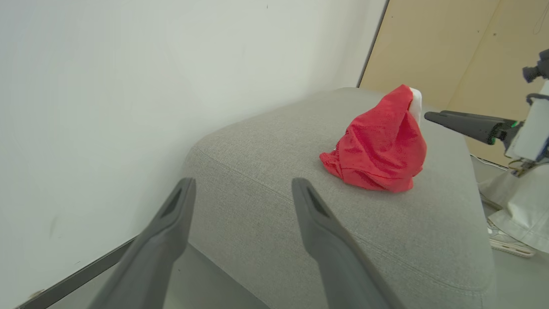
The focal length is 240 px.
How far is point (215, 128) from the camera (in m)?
0.673
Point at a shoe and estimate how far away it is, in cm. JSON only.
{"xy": [503, 242], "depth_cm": 79.7}
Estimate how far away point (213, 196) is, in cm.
43.1
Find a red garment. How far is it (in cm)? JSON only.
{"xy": [375, 160], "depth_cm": 35.9}
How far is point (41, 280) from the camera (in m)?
0.440
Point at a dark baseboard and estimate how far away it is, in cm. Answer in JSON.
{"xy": [52, 295], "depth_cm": 46.3}
